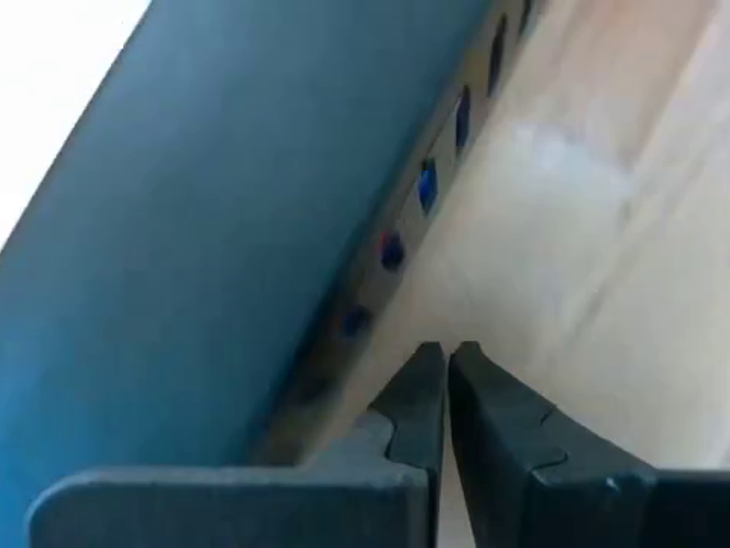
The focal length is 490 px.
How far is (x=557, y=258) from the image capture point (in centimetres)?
11.0

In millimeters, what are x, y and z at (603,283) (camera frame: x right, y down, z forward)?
(53, 2, 107)

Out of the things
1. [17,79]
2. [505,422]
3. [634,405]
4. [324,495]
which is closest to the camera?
[324,495]

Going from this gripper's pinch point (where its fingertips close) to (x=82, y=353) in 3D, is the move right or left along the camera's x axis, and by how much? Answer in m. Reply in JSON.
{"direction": "left", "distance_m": 0.064}

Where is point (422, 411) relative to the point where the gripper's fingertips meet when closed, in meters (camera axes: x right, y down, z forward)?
(-0.008, 0.000, -0.038)

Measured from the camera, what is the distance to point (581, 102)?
113mm

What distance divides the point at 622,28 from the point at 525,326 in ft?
0.246

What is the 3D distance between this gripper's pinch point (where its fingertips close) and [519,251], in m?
0.032

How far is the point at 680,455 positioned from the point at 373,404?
73 millimetres

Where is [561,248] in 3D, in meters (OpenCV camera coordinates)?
(0.045, -0.006, 0.110)

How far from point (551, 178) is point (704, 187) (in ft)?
0.110

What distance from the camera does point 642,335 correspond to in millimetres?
104

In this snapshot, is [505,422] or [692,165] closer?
[505,422]

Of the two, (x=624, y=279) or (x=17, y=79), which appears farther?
(x=17, y=79)

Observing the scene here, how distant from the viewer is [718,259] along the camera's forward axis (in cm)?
10.3

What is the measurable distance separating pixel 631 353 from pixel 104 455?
0.341 ft

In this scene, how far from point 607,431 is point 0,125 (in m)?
0.175

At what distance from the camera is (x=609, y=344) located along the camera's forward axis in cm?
10.5

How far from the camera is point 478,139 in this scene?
117 millimetres

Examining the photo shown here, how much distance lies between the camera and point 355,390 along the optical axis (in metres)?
0.115

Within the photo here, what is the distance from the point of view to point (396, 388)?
7.9cm

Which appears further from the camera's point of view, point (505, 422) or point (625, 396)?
point (625, 396)

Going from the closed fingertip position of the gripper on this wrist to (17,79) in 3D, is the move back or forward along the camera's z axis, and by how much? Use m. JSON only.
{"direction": "forward", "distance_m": 0.035}

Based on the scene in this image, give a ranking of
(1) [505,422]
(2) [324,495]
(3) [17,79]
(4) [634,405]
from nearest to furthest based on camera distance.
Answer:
(2) [324,495]
(1) [505,422]
(4) [634,405]
(3) [17,79]

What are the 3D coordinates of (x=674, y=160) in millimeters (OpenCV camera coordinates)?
(70, -26, 108)

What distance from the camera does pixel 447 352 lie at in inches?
4.32
